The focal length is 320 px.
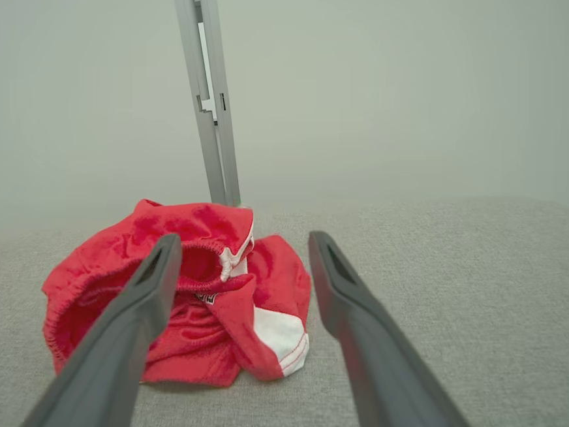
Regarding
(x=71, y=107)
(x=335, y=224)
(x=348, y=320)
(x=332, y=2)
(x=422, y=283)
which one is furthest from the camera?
(x=71, y=107)

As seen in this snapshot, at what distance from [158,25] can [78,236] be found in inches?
18.31

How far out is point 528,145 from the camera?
0.735 m

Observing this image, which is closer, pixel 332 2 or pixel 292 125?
pixel 332 2

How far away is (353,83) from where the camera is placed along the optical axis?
67.4cm

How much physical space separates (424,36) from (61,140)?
0.820 metres

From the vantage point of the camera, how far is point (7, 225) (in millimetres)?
819

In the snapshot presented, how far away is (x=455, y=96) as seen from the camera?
2.269 feet

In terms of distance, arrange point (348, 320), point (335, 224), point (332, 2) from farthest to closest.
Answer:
1. point (332, 2)
2. point (335, 224)
3. point (348, 320)

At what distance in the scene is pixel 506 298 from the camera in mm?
297

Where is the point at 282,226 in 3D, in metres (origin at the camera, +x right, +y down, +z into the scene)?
(-0.002, 0.017, 0.417)

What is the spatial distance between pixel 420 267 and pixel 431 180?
0.491 metres

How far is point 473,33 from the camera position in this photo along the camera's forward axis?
64.2 centimetres

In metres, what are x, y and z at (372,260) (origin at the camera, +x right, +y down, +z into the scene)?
(0.088, 0.048, 0.344)

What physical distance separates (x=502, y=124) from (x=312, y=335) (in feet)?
2.216

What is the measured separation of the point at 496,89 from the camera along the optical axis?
0.686m

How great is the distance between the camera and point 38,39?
24.55 inches

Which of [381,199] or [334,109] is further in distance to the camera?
[381,199]

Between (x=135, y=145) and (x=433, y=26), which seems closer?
(x=433, y=26)

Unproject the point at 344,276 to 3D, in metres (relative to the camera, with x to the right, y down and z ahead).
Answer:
(0.017, 0.018, 0.096)

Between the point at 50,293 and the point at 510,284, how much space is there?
37.0 centimetres

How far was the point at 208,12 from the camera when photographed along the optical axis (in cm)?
61.3

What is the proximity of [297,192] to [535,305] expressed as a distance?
1.751 ft
